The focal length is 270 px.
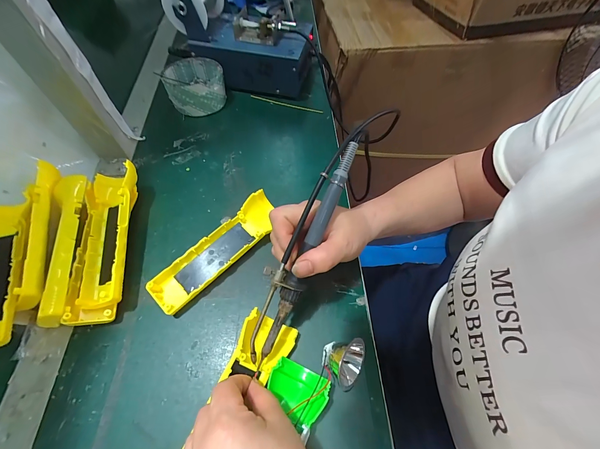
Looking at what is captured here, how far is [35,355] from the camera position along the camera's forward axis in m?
0.26

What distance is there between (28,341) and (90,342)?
58mm

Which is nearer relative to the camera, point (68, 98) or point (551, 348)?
point (551, 348)

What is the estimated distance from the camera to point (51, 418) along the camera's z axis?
9.33 inches

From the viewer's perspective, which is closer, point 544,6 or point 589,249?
point 589,249

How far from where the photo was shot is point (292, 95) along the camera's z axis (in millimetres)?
471

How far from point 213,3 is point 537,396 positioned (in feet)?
2.19

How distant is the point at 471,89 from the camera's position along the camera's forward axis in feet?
1.93

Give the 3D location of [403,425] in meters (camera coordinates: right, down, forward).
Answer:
(0.124, 0.240, 0.327)

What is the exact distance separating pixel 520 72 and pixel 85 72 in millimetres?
758

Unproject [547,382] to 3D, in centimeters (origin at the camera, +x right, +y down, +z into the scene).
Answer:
(14.8, 9.5, 16.4)

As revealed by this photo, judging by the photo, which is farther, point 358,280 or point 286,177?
point 286,177

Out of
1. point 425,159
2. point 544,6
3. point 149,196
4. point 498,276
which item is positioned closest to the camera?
point 498,276

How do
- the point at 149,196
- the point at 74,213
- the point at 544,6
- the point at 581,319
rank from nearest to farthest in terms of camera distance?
1. the point at 581,319
2. the point at 74,213
3. the point at 149,196
4. the point at 544,6

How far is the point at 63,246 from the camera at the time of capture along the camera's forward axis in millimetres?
275

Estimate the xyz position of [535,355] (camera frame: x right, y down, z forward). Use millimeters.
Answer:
(151, 84, 175)

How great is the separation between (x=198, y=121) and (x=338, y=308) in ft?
1.19

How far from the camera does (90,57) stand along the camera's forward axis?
3.447 feet

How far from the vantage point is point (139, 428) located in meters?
0.23

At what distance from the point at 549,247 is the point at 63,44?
18.67 inches

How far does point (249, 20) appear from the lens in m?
0.46

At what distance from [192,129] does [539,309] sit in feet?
1.51

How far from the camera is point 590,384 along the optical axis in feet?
0.49
